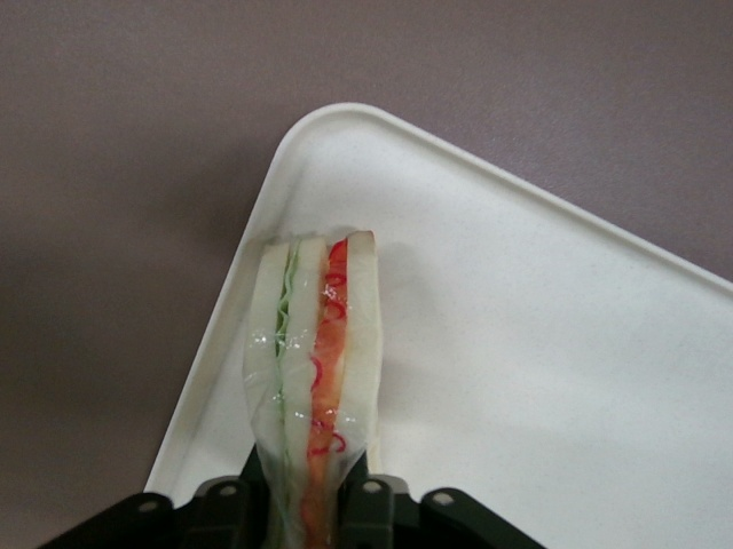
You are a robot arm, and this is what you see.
Prompt: Locate a sandwich with one point.
Response: column 312, row 378

Prompt: What distance separates the surface at column 261, row 455 from the camera, in centimetres? A rough figure will do.
Response: 13

Prompt: How far away from the viewer does the surface at column 617, row 154 sit, in centimetres? A rough figure will do.
Response: 19

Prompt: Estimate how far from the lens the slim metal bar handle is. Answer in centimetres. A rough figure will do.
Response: not in frame

Prompt: Give the pixel coordinates of the tray.
Response: column 550, row 366

